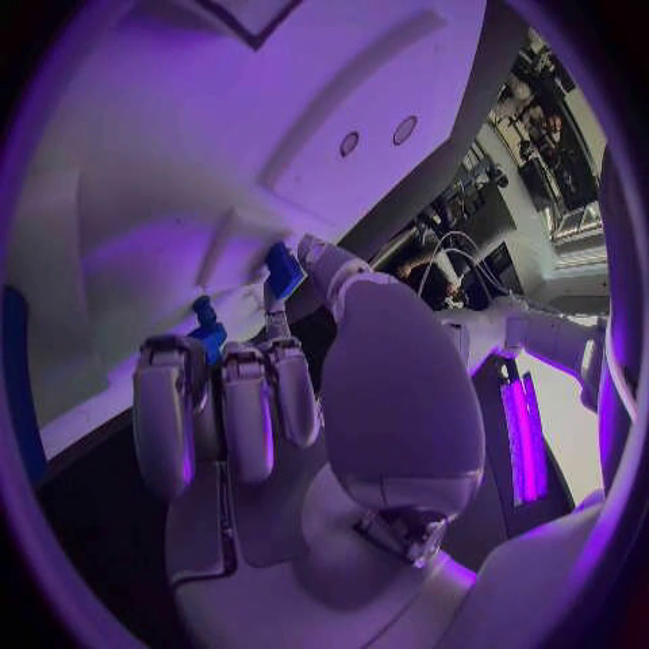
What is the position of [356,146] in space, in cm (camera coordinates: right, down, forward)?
(2.0, -7.9, 8.2)

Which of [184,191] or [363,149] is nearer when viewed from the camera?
[184,191]

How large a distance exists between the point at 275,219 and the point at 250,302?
106mm

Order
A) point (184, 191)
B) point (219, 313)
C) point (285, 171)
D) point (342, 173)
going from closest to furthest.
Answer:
point (184, 191) < point (285, 171) < point (342, 173) < point (219, 313)

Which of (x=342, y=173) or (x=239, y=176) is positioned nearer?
(x=239, y=176)

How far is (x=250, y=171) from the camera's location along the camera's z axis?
62mm

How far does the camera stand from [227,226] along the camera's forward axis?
0.076 meters

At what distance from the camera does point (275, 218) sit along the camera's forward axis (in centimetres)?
9.7

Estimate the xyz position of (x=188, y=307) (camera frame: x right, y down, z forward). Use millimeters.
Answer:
(-90, -9, 106)

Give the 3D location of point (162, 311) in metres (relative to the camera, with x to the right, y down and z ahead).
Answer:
(-0.095, -0.006, 0.086)

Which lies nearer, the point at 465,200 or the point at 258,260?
the point at 258,260

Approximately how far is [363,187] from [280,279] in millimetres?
88

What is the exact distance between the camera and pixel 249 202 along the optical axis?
0.249 ft

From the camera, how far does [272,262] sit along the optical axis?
0.122 m

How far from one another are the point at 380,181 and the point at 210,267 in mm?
145

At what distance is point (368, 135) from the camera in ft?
0.255

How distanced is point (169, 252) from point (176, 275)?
16 mm

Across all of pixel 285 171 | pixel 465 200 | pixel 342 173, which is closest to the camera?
pixel 285 171

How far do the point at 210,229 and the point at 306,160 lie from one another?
0.051 metres

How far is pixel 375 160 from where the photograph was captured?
103 mm

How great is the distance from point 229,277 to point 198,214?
0.167 ft

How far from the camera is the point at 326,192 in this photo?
10.4cm

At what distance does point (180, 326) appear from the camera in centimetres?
11.4
